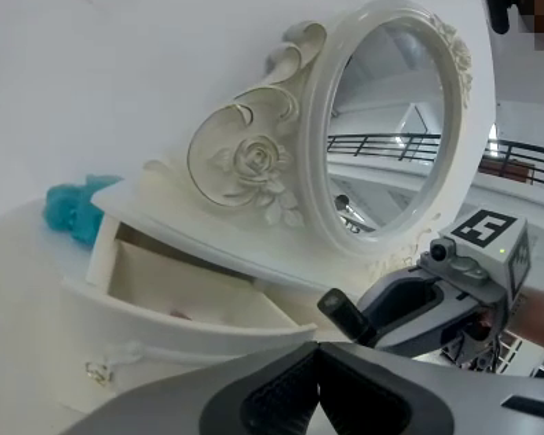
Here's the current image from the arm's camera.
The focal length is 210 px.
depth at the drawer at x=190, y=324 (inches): 4
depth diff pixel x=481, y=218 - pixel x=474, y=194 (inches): -76
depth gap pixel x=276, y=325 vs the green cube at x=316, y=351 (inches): no green cube in view
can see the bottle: NO
